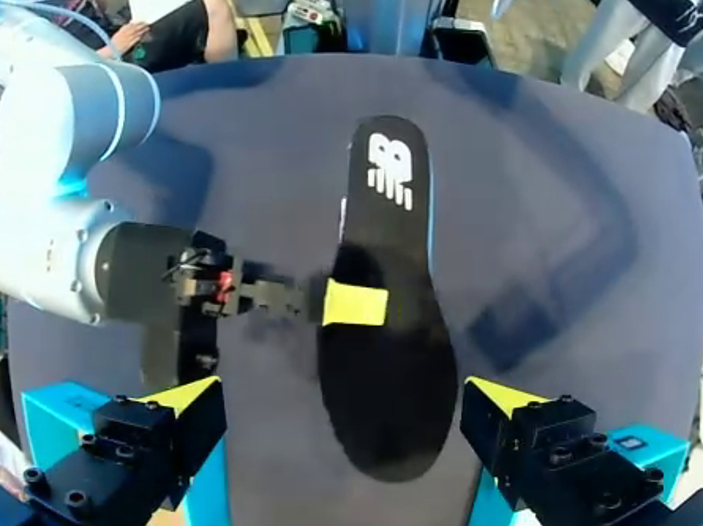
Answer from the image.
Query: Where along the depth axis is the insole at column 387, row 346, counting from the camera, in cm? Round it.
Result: 20 cm.
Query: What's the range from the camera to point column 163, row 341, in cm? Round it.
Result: 17 cm.
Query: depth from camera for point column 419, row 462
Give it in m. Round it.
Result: 0.19 m.
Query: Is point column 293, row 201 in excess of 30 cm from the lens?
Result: Yes.
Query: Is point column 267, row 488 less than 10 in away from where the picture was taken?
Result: No.
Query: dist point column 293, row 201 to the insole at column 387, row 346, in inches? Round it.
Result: 13 in.
